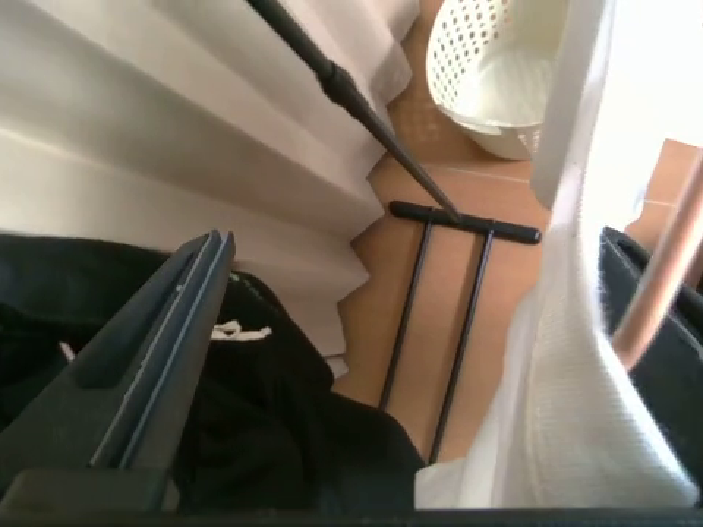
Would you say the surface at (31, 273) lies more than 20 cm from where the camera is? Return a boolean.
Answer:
true
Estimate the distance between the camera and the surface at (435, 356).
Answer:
approximately 124.7 cm
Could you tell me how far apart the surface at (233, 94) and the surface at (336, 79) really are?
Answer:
approximately 30.9 cm
